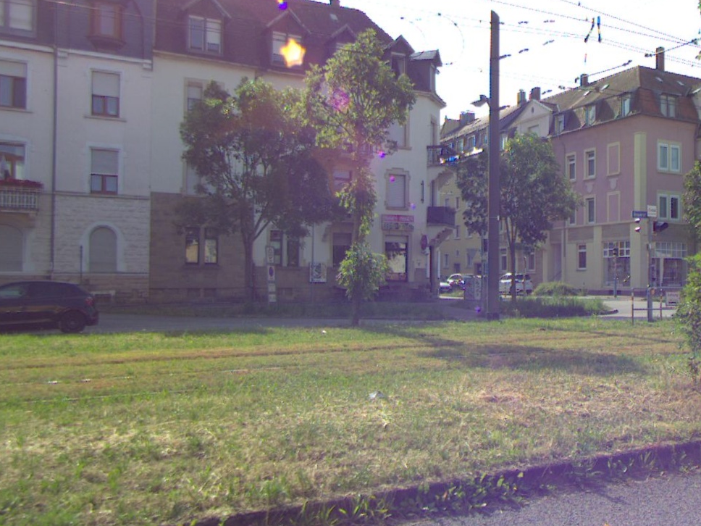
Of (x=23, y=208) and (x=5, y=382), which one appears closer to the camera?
(x=5, y=382)

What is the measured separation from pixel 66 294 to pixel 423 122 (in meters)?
26.1

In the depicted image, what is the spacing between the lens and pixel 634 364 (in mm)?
8992

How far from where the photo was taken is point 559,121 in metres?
56.4

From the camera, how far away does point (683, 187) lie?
4985 centimetres

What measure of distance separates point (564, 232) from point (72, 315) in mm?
43071

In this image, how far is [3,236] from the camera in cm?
3403

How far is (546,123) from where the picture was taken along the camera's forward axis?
57667mm

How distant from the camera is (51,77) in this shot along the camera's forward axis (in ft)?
113

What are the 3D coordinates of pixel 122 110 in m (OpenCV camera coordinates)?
(-10.59, -6.93, 35.44)

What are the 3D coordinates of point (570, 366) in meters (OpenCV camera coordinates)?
(2.87, 1.31, 9.02)

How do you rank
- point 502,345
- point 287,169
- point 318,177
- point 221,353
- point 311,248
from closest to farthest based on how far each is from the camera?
point 221,353 < point 502,345 < point 318,177 < point 287,169 < point 311,248

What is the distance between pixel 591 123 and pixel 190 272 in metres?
32.1

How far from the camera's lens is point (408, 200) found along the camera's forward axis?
41.4 metres

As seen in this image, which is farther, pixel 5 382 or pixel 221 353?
pixel 221 353

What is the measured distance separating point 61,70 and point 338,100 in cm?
2102

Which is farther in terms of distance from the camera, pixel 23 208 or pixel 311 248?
pixel 311 248

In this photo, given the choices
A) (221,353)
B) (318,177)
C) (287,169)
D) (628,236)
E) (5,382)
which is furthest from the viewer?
(628,236)

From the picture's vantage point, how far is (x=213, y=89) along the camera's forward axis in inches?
1175

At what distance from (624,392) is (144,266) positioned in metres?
31.3

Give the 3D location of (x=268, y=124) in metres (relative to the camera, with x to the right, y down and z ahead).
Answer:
(-2.86, -4.80, 26.31)

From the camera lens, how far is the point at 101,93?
3536cm

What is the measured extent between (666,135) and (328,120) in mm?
38898
